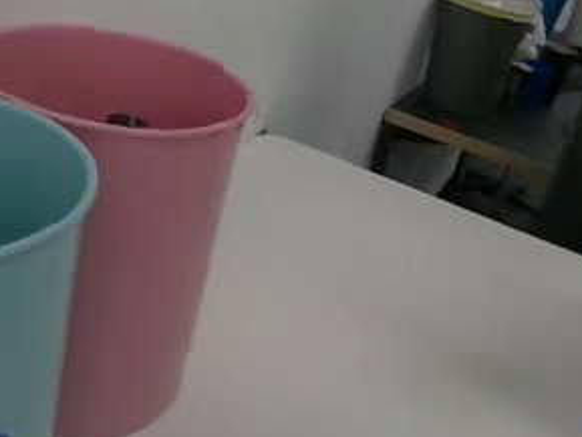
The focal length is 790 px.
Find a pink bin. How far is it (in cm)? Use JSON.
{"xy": [148, 248], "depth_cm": 44.2}
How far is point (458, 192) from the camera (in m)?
3.108
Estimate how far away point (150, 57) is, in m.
0.536
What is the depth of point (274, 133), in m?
1.071
